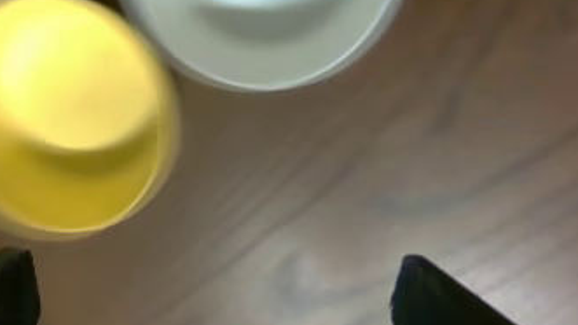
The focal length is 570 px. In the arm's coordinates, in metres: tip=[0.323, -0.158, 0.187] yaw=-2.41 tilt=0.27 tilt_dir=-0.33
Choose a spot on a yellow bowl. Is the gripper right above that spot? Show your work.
Yellow bowl: at (53, 109)
Where the gripper would land: (261, 90)
Error right in the picture ≈ -0.115 m
Error up in the picture ≈ -0.017 m
Picture right, in the arm's axes = (cos(yaw), sin(yaw)) = (cos(-2.41), sin(-2.41)) = (-0.744, -0.668)
Picture up, in the arm's axes = (-sin(yaw), cos(yaw)) = (0.668, -0.744)
Move = error right × picture right + error up × picture up = -0.115 × (-0.744, -0.668) + (-0.017) × (0.668, -0.744) = (0.074, 0.089) m
New position = tip + move = (0.323, -0.158) + (0.074, 0.089) = (0.397, -0.069) m
Distance to move = √(0.074² + 0.089²) = 0.116 m
Lined up (within 0.02 m)? 0.116 ≥ 0.02, so no
